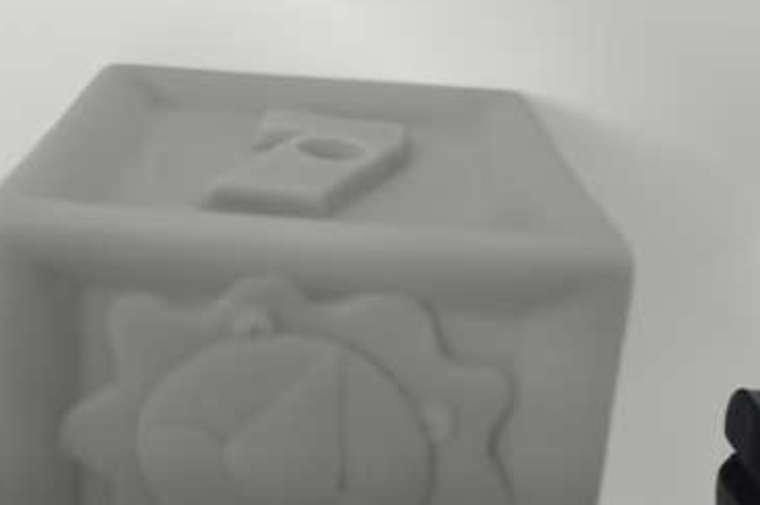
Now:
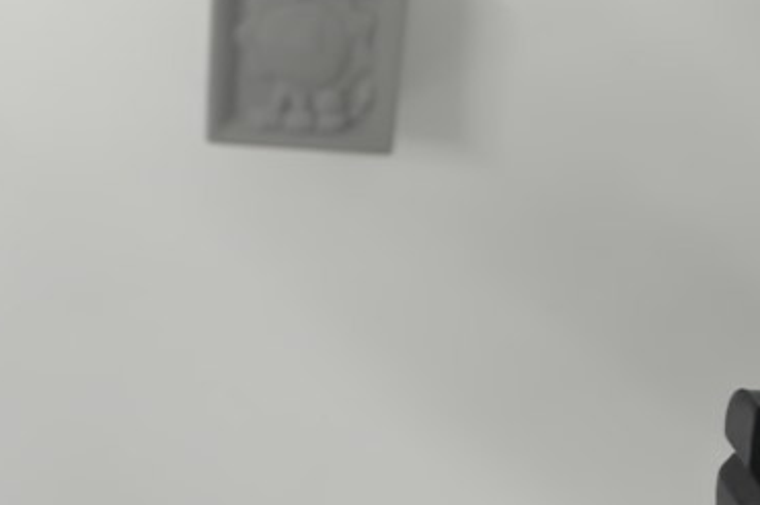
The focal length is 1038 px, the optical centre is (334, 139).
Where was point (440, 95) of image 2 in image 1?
[620, 423]
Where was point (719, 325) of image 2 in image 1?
out of view
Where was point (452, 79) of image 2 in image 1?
[651, 387]
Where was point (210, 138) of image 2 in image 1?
out of view
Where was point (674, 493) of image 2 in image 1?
out of view
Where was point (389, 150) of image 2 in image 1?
out of view
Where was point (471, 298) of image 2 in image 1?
out of view
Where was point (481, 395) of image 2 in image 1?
out of view
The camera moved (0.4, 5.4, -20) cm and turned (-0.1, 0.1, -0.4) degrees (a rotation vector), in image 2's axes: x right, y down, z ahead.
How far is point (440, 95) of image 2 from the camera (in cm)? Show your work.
Same point in image 1: (620, 423)
Lens distortion: small
With the camera's turn undone = (620, 423) rotated by (0.1, -0.1, 0.4) degrees = (616, 423)
Disparity in y = 423 − 95 = 328 px
Pixels from centre = 423 − 139 = 284 px
Depth = (focal length × move down − pixels from centre × move ahead) ÷ disparity = (1038 × 5.4 − 284 × (-20)) ÷ 328 = (5605.2 − (-5680)) ÷ 328 = 11285.2 ÷ 328 = 34.4 cm
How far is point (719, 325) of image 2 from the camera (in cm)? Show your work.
Same point in image 1: out of view, so can't triangulate
Estimated depth ≈ 36.9 cm
